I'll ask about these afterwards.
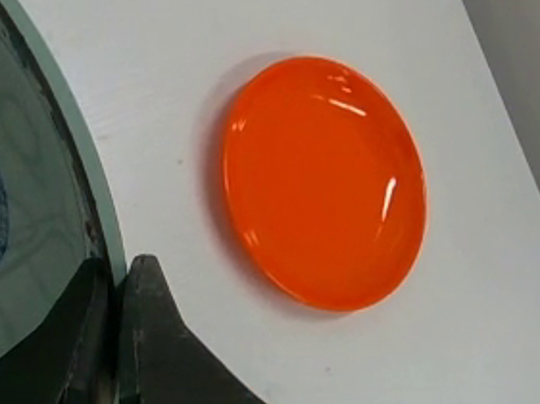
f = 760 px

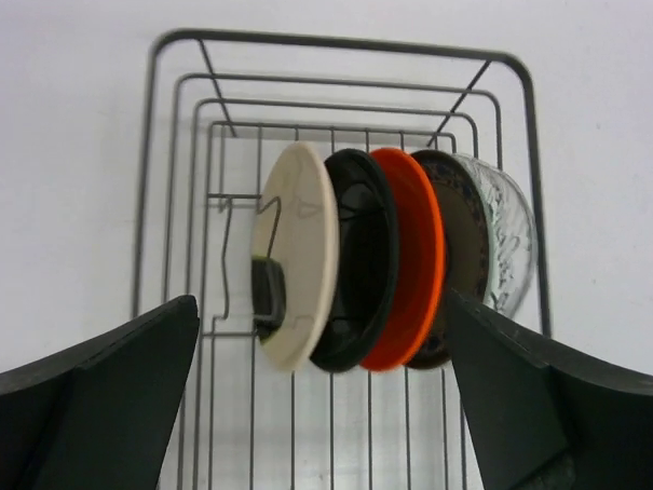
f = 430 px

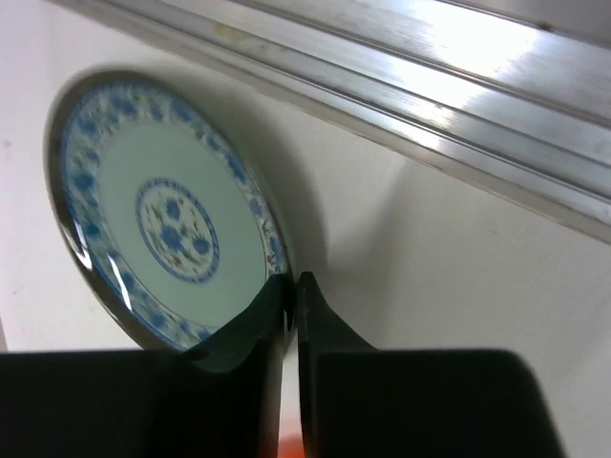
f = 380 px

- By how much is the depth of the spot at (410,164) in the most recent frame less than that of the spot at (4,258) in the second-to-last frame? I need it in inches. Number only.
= 8.5
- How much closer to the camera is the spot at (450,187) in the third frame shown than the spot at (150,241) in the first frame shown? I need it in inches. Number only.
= 10.9
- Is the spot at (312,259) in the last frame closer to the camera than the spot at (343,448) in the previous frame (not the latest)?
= Yep.
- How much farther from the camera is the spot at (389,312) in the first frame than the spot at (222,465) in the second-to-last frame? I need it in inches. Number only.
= 5.9
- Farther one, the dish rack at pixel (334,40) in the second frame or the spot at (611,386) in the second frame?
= dish rack at pixel (334,40) in the second frame
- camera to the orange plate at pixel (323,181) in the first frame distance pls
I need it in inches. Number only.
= 18.4
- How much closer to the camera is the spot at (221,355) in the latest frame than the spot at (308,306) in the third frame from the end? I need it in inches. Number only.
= 14.9
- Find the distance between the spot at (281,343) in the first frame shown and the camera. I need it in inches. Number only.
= 17.1
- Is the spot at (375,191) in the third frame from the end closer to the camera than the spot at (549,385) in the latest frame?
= Nope.
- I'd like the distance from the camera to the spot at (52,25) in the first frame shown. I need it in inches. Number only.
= 15.2
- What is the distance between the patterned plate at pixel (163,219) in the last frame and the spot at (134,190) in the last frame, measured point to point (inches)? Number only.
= 0.8
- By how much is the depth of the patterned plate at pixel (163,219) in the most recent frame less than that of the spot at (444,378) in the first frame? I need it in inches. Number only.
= 12.6
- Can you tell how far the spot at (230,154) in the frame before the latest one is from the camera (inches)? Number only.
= 14.6
